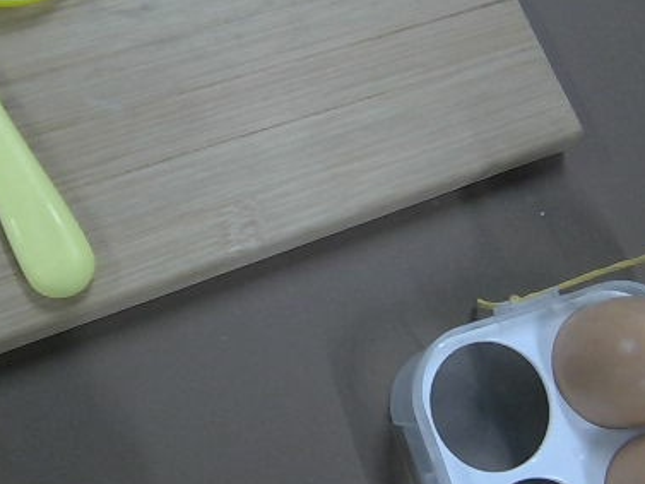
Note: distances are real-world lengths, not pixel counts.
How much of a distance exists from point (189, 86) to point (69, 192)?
0.191 feet

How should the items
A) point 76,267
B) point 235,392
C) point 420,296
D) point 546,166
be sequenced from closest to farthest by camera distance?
point 76,267, point 235,392, point 420,296, point 546,166

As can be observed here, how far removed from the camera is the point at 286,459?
27.3 cm

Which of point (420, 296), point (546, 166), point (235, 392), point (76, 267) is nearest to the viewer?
point (76, 267)

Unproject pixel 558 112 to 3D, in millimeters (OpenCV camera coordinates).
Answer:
(93, -51, 319)

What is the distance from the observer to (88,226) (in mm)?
265

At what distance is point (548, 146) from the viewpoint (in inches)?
12.43

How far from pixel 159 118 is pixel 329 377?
110 mm

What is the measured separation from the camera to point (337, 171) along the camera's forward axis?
29.1 cm

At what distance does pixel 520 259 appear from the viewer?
0.315 meters

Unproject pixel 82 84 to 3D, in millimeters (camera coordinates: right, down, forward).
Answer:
(-85, -56, 279)

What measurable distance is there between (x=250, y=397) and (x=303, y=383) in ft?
0.064

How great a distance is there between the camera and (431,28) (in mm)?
317

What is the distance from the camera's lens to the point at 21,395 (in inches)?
10.26

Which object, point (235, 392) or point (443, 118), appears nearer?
point (235, 392)

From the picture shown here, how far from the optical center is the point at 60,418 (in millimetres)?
261

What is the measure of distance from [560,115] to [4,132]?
0.681 feet

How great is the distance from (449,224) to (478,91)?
0.053m

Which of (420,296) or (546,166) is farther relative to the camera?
(546,166)

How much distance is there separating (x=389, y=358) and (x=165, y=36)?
5.65 inches

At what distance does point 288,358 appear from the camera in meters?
0.284

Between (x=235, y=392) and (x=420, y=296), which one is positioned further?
(x=420, y=296)

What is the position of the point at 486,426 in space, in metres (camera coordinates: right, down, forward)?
(0.059, 0.067, 0.289)
